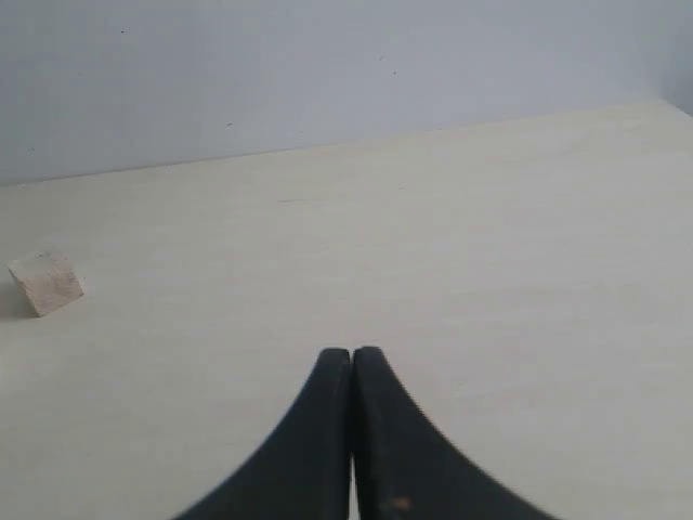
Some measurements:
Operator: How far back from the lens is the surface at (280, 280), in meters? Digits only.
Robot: 0.454
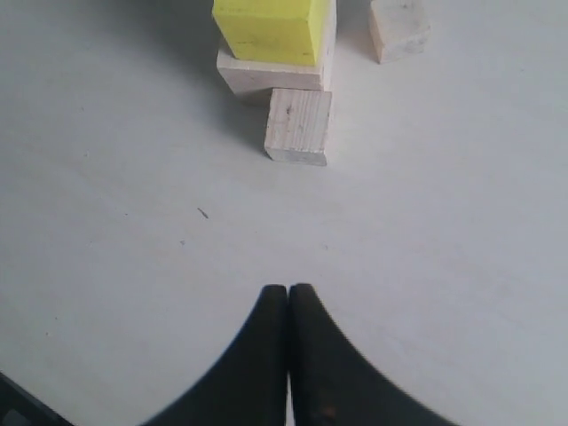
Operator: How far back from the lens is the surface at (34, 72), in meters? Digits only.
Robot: 0.457
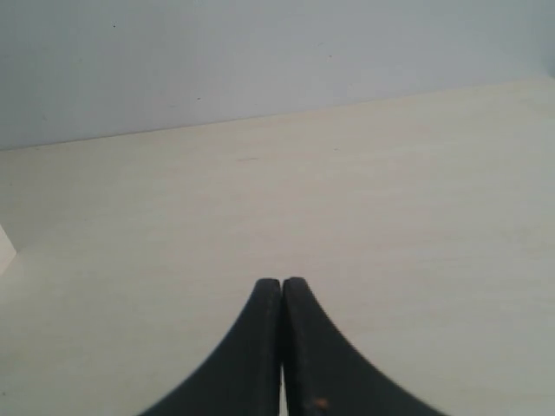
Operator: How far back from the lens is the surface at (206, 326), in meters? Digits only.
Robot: 0.342
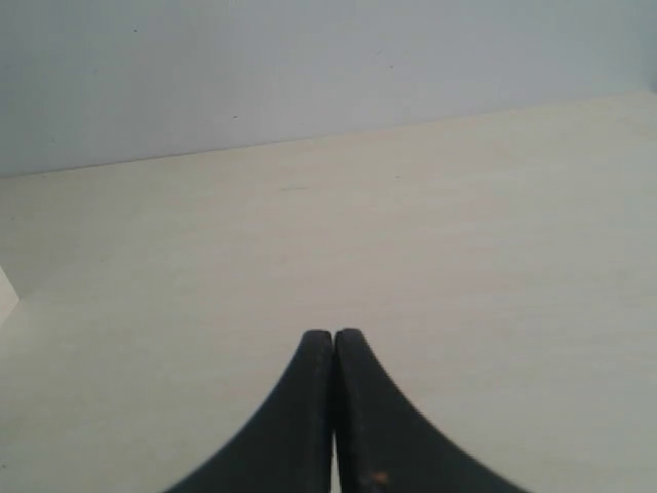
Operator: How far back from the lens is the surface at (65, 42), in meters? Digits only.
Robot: 0.589
